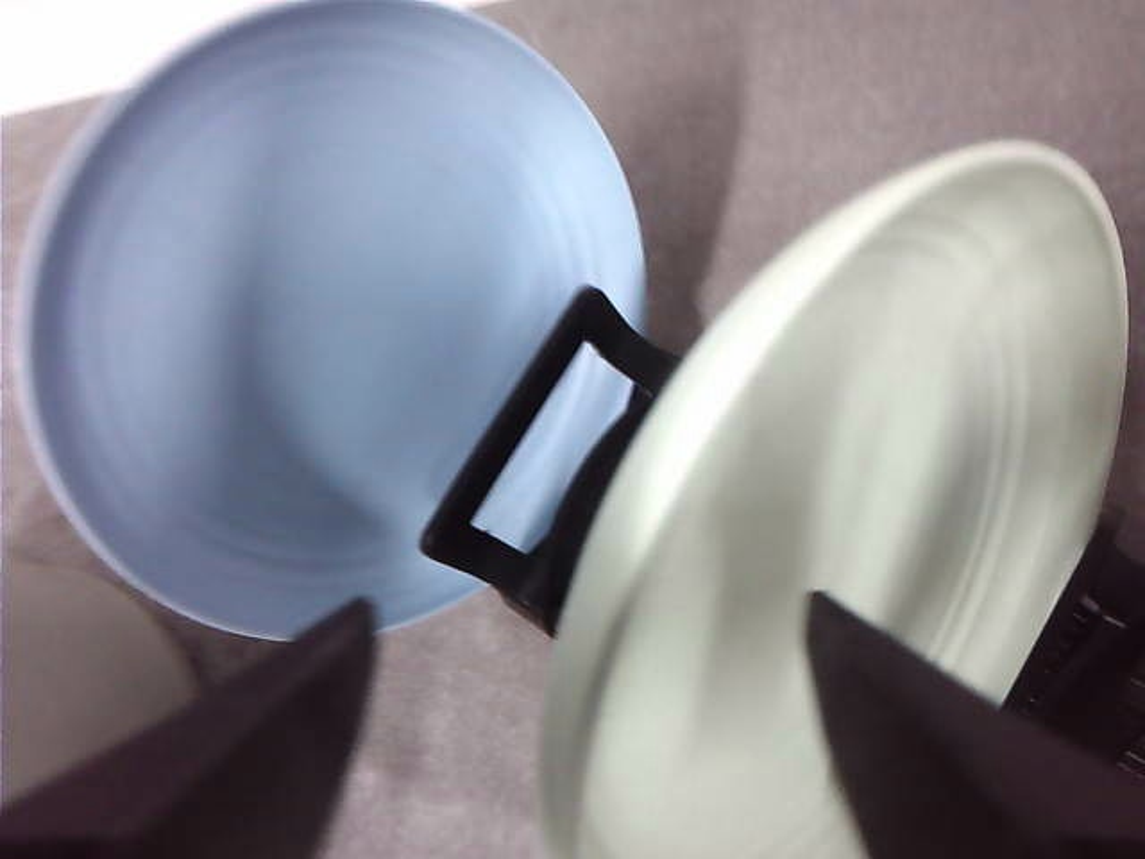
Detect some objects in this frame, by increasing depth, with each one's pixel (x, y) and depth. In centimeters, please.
beige bowl: [909, 416], 18.9 cm
blue plate: [276, 296], 24.7 cm

